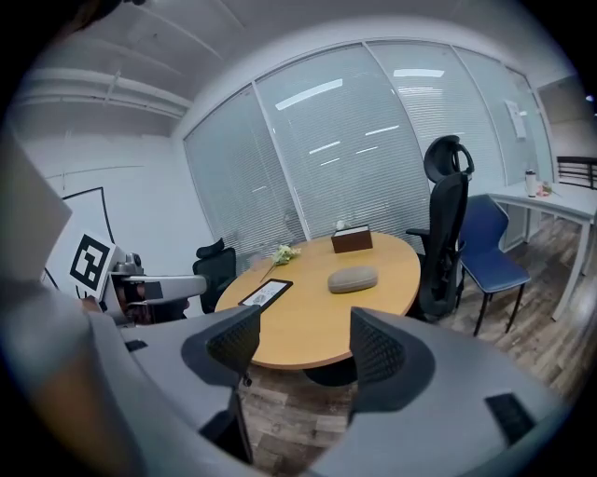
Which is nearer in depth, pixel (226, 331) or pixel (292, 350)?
pixel (226, 331)
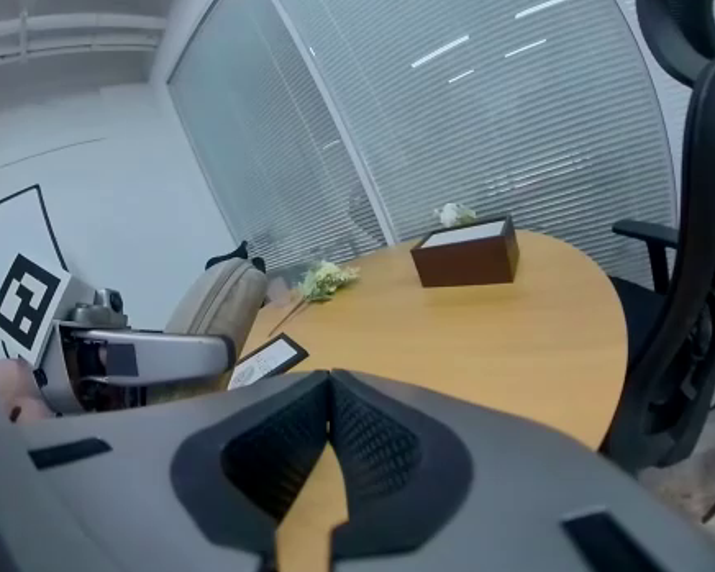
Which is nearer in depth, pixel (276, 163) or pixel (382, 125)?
pixel (382, 125)
